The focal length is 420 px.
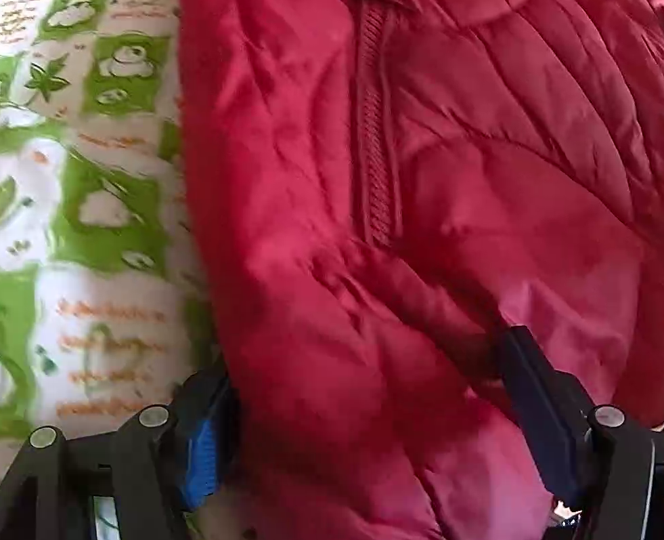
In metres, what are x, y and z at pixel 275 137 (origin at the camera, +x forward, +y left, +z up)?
(0.121, 0.017, 0.039)

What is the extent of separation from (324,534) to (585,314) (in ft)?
0.371

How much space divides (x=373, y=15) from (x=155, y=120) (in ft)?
0.321

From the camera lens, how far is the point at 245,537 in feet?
0.340

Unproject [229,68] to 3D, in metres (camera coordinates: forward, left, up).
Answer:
(0.119, 0.034, 0.063)

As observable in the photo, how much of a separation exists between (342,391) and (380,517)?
34 mm

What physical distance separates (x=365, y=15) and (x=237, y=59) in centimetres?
6.0

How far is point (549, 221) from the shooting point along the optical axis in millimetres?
140

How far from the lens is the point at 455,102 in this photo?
14.3 cm

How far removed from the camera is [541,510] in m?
0.102

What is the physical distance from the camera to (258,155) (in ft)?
0.375

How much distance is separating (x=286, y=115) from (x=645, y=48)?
8.02 inches

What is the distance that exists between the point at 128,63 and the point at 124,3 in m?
0.043

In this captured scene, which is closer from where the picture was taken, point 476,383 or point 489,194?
point 476,383

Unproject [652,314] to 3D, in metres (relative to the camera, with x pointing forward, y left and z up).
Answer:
(0.140, -0.135, -0.024)

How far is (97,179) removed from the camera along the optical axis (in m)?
0.133

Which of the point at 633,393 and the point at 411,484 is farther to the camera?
the point at 633,393

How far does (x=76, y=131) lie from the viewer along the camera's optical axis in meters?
0.139

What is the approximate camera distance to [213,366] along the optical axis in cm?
10.5

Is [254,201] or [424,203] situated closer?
[254,201]

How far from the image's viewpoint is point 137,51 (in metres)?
0.156
